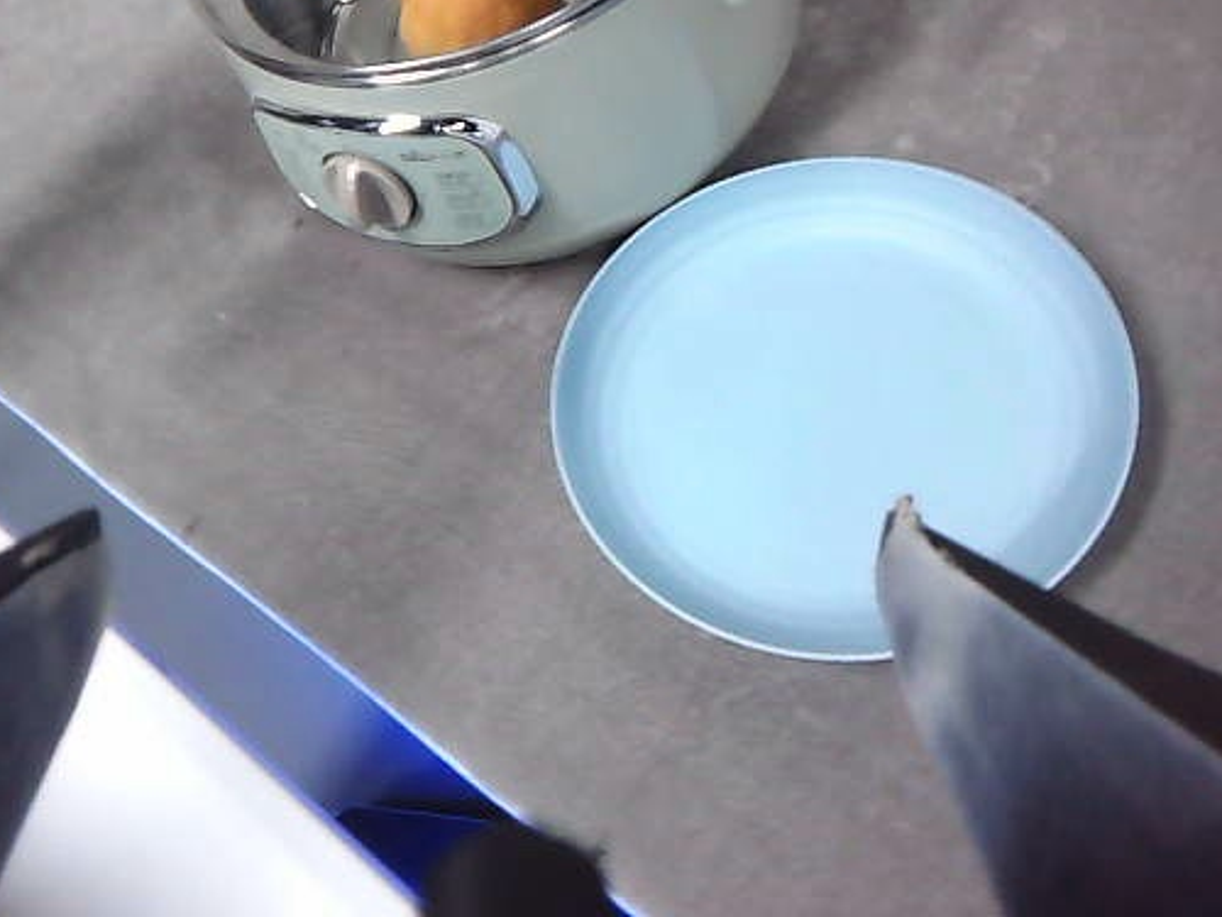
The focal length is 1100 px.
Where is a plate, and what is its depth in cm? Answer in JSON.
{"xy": [824, 341], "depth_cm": 42.4}
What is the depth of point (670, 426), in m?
0.425
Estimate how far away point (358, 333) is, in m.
0.501
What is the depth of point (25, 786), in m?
0.111
